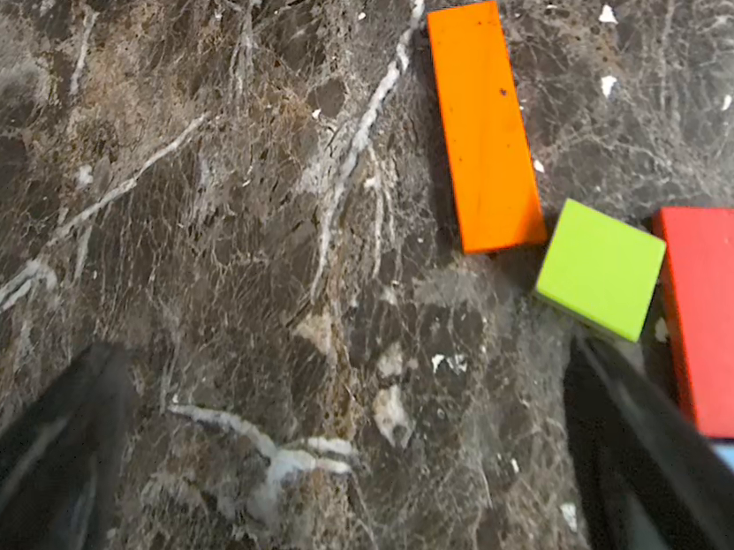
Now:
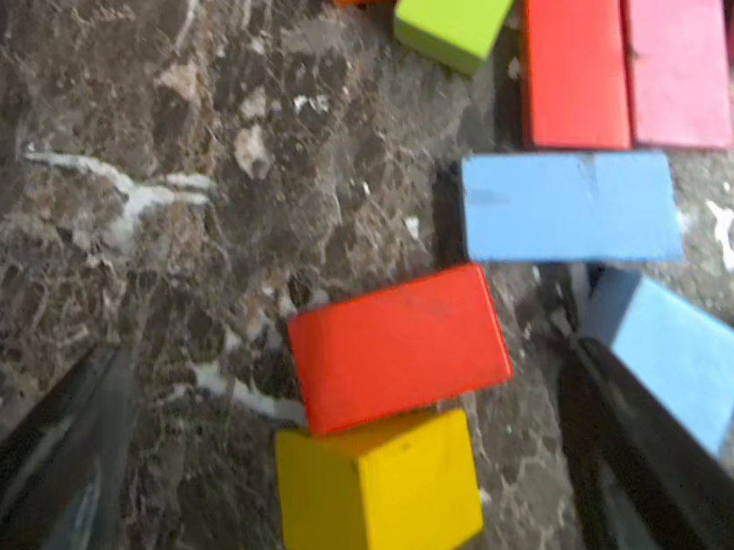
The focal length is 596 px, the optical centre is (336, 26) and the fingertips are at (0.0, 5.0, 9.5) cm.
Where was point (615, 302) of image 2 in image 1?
out of view
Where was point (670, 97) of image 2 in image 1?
out of view
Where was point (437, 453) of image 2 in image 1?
out of view
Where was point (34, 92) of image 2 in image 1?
[176, 339]
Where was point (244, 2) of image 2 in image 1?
[373, 248]
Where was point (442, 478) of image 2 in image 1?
out of view
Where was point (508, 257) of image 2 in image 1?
out of view
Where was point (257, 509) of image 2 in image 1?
out of view
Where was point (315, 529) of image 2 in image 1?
out of view
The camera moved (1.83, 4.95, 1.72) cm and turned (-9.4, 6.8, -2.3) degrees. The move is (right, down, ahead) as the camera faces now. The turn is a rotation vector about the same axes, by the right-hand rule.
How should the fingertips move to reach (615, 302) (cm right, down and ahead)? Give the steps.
In image 1: out of view, so can't triangulate
Depth by eye: about 16.2 cm
Right of the camera: about 7.6 cm
Down from the camera: about 7.0 cm
Offset = (right, down, depth) - fingertips = (7.6, 7.0, 16.2) - (0.0, 5.0, 9.5) = (7.6, 2.0, 6.7) cm
Is that point where the fingertips would close? no
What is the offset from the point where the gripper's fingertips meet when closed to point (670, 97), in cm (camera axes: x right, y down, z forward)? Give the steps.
In image 1: out of view, so can't triangulate
Depth by eye: about 18.0 cm
Right of the camera = (x - centre x) * depth / focal length = (670 - 336) * 18.0 / 596 = 10.1 cm
Down from the camera = (y - centre y) * depth / focal length = (97 - 26) * 18.0 / 596 = 2.1 cm
Offset = (right, down, depth) - fingertips = (10.1, 2.1, 18.0) - (0.0, 5.0, 9.5) = (10.1, -2.9, 8.5) cm
Is that point where the fingertips would close? no
